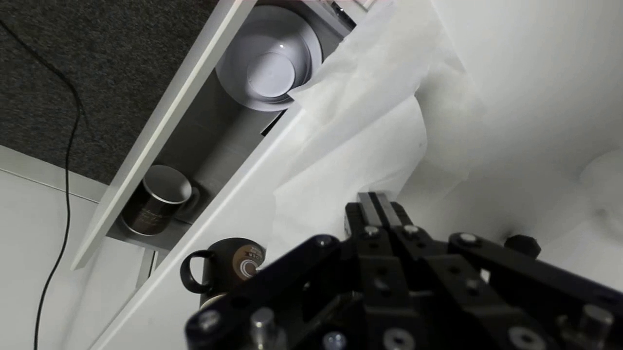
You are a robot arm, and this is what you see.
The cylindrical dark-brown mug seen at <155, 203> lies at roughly 22 in from the camera.
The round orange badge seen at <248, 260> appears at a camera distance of 18 in.
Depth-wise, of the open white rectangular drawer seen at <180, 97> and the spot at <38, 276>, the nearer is the open white rectangular drawer seen at <180, 97>.
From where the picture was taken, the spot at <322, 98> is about 14 in away.
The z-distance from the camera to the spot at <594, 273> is 25 in.
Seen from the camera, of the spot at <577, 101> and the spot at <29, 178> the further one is the spot at <29, 178>.
